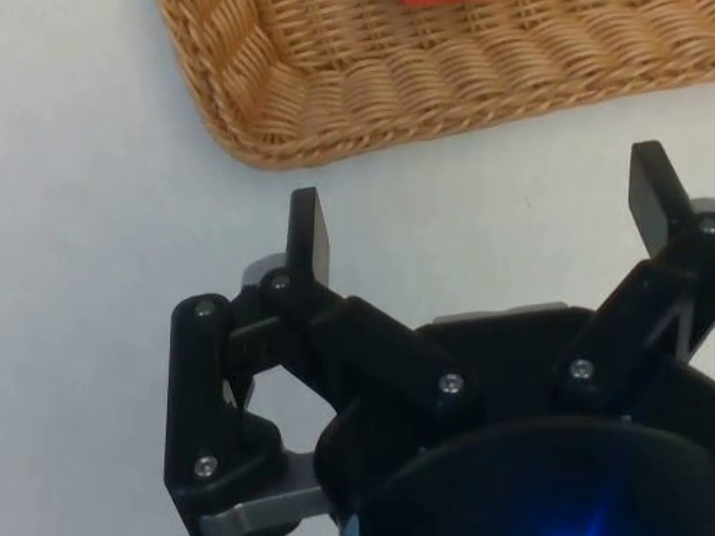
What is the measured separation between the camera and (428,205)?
491 millimetres

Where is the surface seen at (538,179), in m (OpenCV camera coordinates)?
(0.099, -0.048, 0.481)

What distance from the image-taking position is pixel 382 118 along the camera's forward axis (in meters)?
0.41

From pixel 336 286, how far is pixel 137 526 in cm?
24.2

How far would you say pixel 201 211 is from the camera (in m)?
0.50

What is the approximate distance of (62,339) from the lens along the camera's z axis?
0.54m

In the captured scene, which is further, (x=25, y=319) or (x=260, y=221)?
(x=25, y=319)

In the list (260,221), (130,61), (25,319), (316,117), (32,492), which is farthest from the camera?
(32,492)

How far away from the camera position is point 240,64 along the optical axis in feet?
1.38

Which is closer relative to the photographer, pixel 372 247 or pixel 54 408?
pixel 372 247

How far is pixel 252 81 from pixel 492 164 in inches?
5.44

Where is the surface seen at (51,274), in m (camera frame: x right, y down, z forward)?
(-0.180, 0.004, 0.522)

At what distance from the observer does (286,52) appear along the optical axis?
443 mm

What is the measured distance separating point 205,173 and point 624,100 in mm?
227

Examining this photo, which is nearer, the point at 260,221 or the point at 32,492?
the point at 260,221

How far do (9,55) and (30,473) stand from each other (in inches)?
11.14

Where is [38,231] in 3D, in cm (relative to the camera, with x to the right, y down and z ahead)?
(-18.3, -2.1, 51.0)

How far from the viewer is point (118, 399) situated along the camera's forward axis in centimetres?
56.2

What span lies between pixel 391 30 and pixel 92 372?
283 millimetres

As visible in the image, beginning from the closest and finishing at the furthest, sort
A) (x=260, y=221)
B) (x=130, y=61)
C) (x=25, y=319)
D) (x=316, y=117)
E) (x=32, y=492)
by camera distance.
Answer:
(x=316, y=117) → (x=130, y=61) → (x=260, y=221) → (x=25, y=319) → (x=32, y=492)

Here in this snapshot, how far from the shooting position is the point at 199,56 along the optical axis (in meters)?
0.40

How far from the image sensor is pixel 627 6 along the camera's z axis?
43.0cm

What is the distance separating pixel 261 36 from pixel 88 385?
256mm
